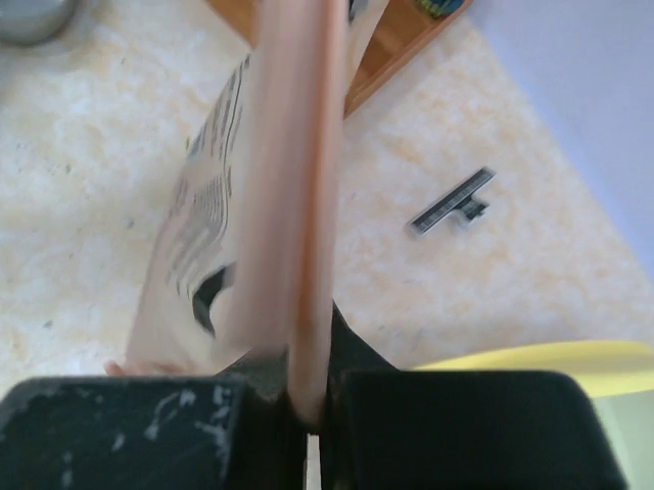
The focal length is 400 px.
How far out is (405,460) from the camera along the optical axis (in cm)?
3.0

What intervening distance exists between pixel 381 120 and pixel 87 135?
0.288m

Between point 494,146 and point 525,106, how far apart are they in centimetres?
11.0

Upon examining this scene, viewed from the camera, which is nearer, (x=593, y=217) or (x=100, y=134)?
(x=100, y=134)

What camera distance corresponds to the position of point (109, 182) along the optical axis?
1.038 ft

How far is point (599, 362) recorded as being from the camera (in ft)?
0.996

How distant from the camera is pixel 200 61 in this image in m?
0.381

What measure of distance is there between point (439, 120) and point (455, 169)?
6.6 cm

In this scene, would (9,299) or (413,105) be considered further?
(413,105)

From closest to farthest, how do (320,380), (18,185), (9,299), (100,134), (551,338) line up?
(320,380)
(9,299)
(18,185)
(100,134)
(551,338)

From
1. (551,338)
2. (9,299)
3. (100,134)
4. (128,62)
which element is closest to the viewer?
(9,299)

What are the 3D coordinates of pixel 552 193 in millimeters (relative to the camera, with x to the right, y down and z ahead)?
(296, -72, 521)

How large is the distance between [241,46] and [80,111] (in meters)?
0.169

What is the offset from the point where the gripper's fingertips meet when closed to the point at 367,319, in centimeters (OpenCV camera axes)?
(4.1, 4.4, 21.6)

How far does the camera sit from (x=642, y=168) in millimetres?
519

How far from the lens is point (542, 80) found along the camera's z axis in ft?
1.834

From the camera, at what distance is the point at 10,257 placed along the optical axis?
0.276 meters

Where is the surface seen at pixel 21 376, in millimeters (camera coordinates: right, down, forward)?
(-200, 84, 259)

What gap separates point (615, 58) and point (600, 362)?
39.9 cm

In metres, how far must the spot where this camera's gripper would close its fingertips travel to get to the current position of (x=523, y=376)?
0.117

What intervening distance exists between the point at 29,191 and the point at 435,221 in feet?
1.166

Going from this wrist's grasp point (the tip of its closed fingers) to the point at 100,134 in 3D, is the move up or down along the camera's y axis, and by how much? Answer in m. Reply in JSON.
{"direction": "up", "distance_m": 0.114}

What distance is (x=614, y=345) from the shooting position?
1.128ft

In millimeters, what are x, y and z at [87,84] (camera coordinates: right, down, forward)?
(-202, -138, 333)

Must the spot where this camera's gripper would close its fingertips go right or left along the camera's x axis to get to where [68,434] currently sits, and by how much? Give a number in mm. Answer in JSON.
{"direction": "left", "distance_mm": 16}

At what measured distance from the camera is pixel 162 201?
0.328 metres
